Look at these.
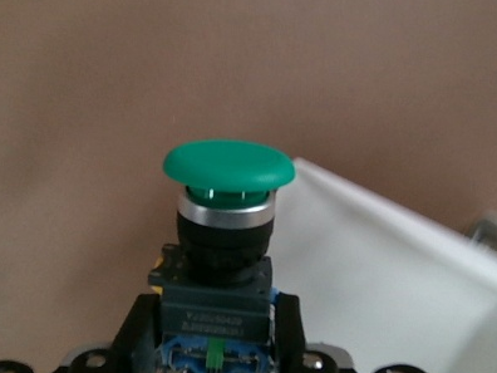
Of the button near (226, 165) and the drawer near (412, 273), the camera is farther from the drawer.
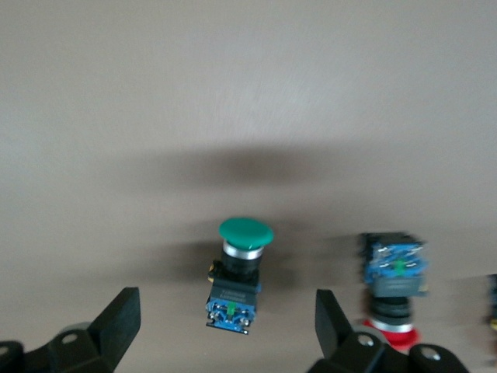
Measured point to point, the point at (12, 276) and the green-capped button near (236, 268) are 19.9 cm apart.
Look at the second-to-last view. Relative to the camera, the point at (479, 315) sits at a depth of 31.8 cm.
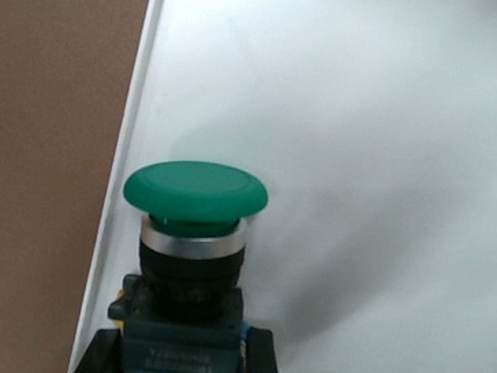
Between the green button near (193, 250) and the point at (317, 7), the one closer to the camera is the green button near (193, 250).
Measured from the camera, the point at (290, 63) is 18.9 cm away.
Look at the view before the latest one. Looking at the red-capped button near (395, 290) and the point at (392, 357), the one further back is the red-capped button near (395, 290).
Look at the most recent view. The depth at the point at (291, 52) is 18.8 cm.
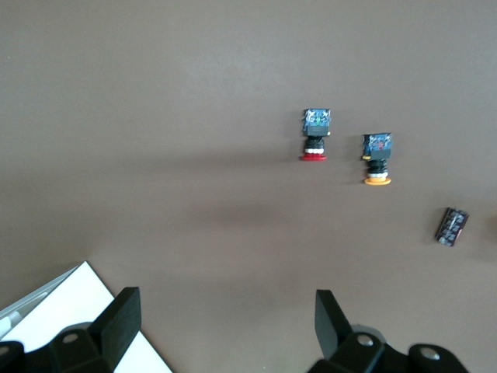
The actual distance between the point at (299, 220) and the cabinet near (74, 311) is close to 37.5 cm.
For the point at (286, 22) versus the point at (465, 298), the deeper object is the point at (465, 298).
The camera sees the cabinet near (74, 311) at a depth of 44.4 cm.
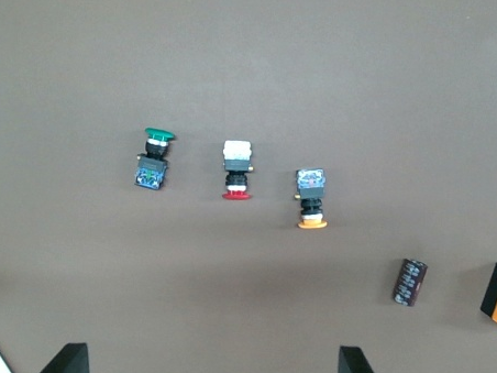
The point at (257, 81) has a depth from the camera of 58.0 cm.
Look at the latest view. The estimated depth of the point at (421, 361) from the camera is 62.0 cm.
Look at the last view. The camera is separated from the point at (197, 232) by 60.1 cm.
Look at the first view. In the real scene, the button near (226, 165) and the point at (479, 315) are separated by 24.9 cm, point to point.
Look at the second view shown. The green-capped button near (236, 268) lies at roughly 21.4 cm from the camera.
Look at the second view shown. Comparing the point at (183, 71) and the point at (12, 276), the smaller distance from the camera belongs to the point at (183, 71).
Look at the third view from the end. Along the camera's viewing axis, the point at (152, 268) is 14.8 cm out.
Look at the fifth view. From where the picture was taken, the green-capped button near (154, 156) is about 57.5 cm away.
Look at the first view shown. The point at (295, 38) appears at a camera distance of 32.5 cm.
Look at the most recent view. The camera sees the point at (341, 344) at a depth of 61.7 cm.
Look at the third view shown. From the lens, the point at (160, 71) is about 18.5 cm away.
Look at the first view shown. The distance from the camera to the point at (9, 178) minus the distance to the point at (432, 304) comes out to 5.6 cm.
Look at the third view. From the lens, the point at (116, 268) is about 21.2 cm away.
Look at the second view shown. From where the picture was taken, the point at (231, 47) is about 21.3 cm away.
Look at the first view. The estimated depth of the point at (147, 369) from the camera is 14.8 cm.
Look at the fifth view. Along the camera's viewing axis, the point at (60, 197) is 59.7 cm out.
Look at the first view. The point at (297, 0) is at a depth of 31.8 cm.
